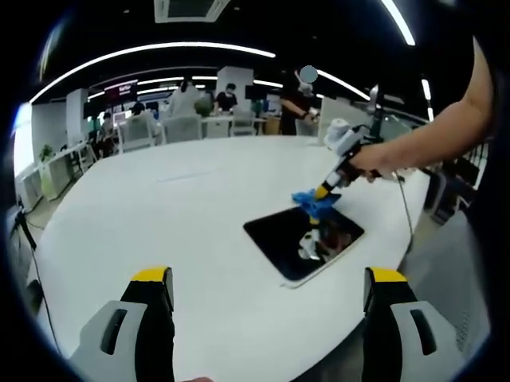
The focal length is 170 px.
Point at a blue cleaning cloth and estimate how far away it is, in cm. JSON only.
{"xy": [315, 208], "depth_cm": 38.1}
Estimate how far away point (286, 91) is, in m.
1.506
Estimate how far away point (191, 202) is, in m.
0.393
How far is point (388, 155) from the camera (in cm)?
26.0
